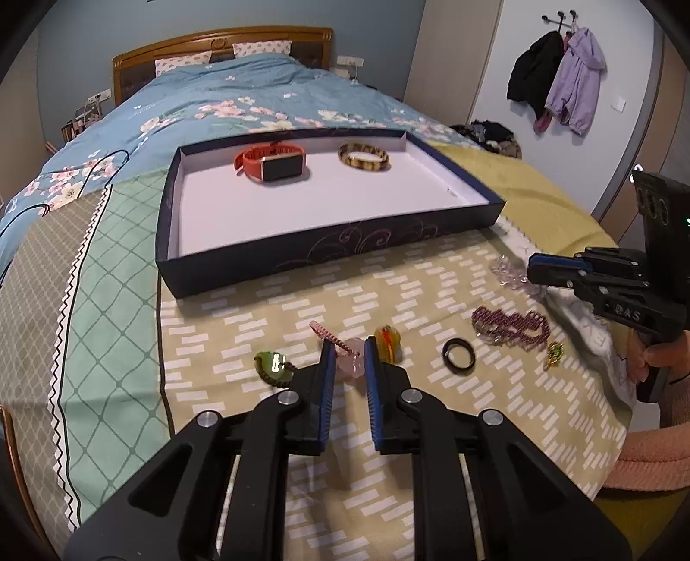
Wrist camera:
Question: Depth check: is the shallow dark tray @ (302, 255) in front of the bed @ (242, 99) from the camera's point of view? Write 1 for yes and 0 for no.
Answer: 1

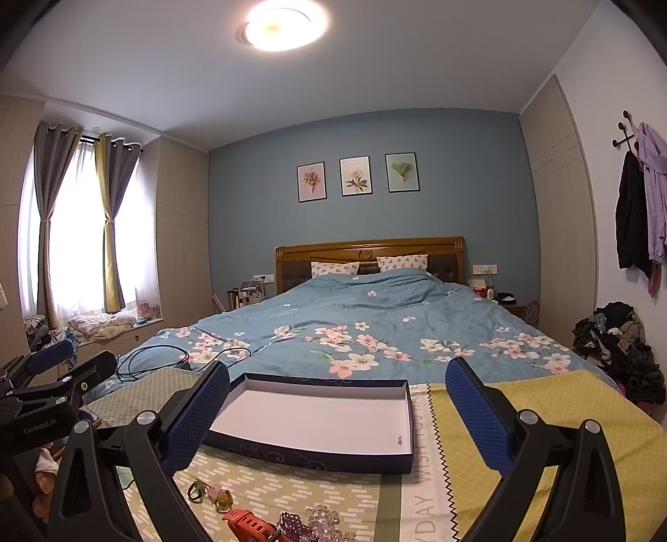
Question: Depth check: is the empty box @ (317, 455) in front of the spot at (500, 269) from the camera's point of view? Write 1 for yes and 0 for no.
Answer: 1

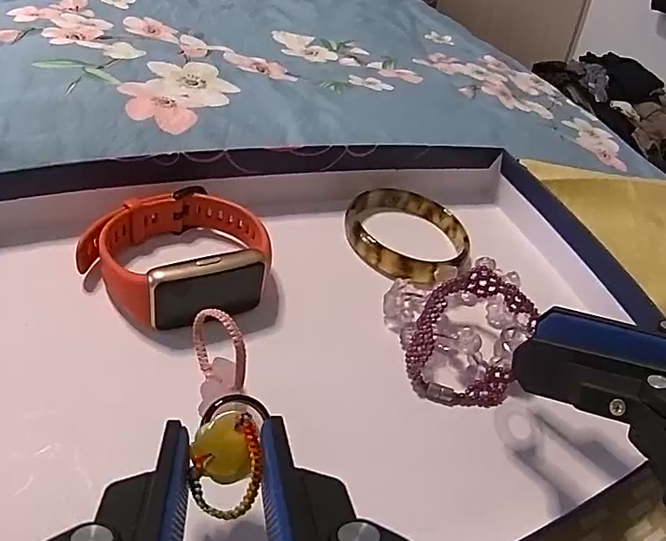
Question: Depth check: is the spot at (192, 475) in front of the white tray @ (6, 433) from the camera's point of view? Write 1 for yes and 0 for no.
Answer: 1

